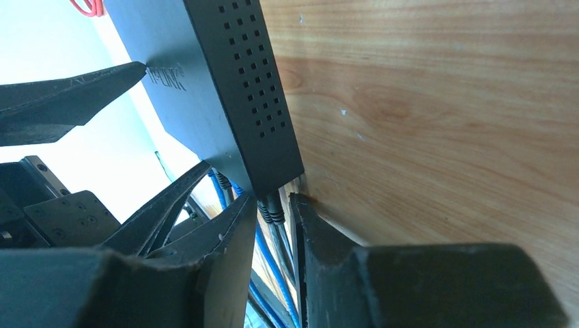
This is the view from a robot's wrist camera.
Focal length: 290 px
Q1. How far does the camera sit from the spot at pixel (496, 178)?
A1. 62 millimetres

Q2. Can you tell how far the spot at pixel (59, 208) is from the camera?
A2. 160 millimetres

Q3. Which has the larger distance to the camera, the spot at pixel (227, 126) or the spot at pixel (459, 124)?
A3. the spot at pixel (227, 126)

Q4. Is the spot at pixel (509, 192) further back in the scene than the spot at pixel (276, 172)?
A4. no

Q5. Kindly provide the distance between the spot at pixel (496, 178) and the spot at pixel (459, 124).
A5. 14 millimetres

Q6. How far does the spot at pixel (362, 189) lie from the point of view of this shot?
A6. 103 millimetres

